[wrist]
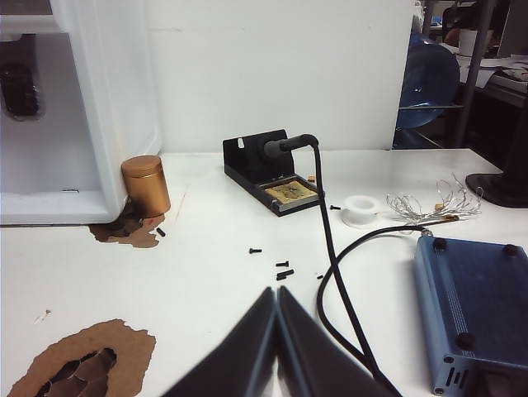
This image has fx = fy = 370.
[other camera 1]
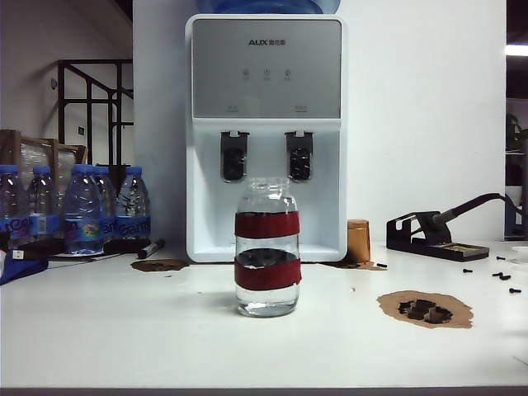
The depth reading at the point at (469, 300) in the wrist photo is 287 mm.
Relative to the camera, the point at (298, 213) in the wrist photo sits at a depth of 488 mm.
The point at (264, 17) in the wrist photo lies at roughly 605 mm from the camera.
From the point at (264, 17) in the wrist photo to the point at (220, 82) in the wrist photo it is 125 mm.
